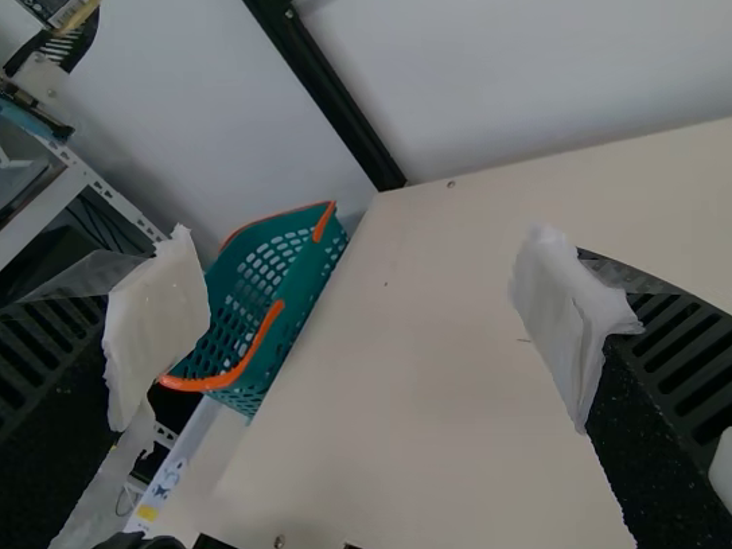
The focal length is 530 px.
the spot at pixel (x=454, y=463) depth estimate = 0.521 meters
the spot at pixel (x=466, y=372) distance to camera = 0.586 meters
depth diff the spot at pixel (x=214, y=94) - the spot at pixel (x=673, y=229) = 0.476 meters
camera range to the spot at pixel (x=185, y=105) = 1.087 meters
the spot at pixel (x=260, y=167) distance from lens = 1.143 meters
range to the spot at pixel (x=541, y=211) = 0.685 meters
